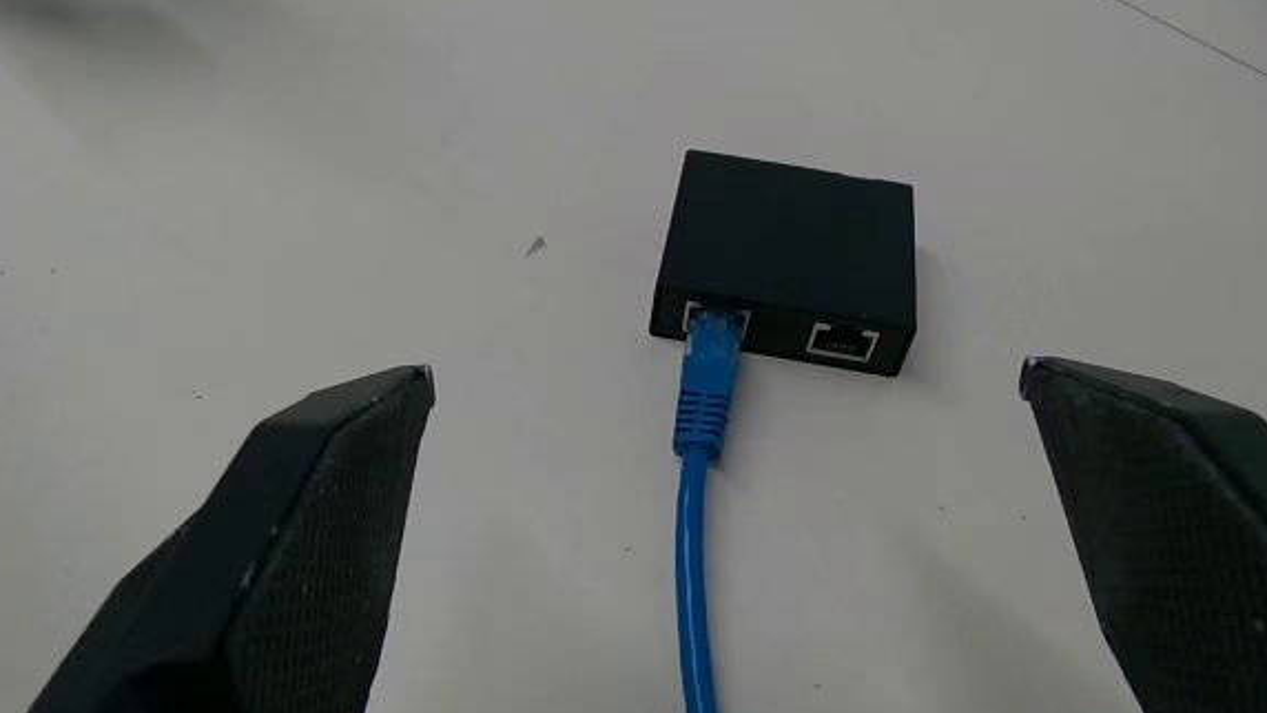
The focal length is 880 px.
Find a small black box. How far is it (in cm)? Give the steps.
Location: (802, 251)
Edge pixels: (667, 242), (912, 282)
Size in the image = sqrt((912 - 667)^2 + (282 - 242)^2) = 248 px
Actual size ≈ 5.4 cm
Distance from the camera = focal length * actual size / size in the image = 880 * 5.4 / 248 = 19.2 cm
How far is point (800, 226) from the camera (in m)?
0.20
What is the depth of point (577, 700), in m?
0.14
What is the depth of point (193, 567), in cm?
6.1
